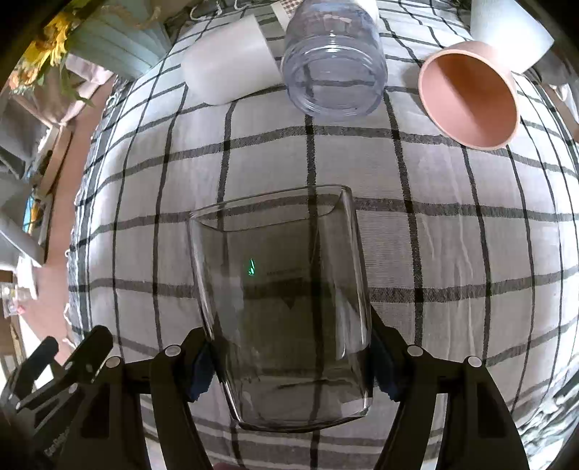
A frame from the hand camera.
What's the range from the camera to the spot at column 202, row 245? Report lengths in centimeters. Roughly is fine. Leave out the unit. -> 9
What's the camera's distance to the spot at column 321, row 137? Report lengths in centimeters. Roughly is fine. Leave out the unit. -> 13
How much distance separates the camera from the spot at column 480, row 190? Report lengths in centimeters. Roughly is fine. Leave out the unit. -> 11
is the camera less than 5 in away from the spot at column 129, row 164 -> no
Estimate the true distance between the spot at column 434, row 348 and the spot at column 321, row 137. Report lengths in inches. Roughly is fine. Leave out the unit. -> 6
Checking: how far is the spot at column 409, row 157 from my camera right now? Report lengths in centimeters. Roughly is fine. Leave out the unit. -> 12
